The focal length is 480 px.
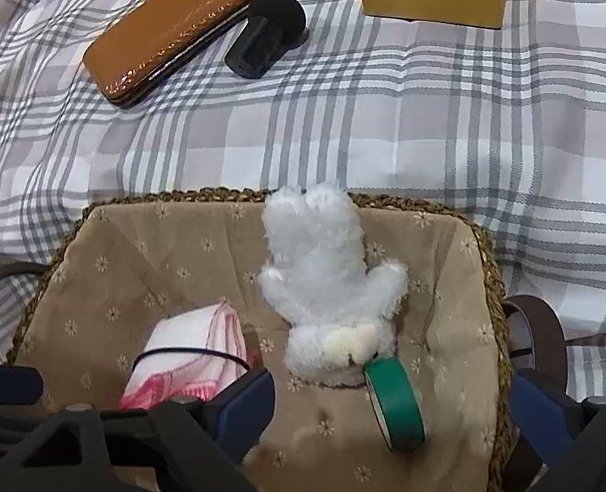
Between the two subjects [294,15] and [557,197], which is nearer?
[557,197]

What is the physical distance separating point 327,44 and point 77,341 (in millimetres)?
229

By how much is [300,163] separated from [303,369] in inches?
4.23

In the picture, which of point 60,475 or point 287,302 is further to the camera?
point 287,302

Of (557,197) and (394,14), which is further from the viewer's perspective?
(394,14)

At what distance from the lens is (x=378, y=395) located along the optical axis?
0.719 ft

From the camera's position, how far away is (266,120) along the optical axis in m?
0.261

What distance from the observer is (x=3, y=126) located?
365mm

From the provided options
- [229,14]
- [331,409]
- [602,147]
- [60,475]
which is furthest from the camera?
[229,14]

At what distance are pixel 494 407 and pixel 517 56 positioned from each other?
186 millimetres

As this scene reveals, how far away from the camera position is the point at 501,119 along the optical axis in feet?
0.718

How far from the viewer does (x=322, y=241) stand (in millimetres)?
229

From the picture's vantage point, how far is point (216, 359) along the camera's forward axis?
9.73 inches

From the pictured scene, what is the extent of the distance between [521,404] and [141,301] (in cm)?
25.3

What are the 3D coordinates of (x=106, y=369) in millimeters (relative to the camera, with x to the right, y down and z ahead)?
(-123, 72, 277)

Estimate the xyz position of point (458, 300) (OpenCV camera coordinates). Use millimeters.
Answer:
(70, 25, 214)

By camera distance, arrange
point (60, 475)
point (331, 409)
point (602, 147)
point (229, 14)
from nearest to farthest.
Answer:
point (60, 475) < point (602, 147) < point (331, 409) < point (229, 14)

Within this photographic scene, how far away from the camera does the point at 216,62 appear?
11.99 inches

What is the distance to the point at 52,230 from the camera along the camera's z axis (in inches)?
12.16

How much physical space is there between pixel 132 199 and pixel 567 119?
240 mm

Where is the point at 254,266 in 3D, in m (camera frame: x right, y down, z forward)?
(-0.027, 0.011, 0.277)

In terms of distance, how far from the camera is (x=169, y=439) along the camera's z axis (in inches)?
3.08

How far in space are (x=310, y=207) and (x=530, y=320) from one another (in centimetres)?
11.1
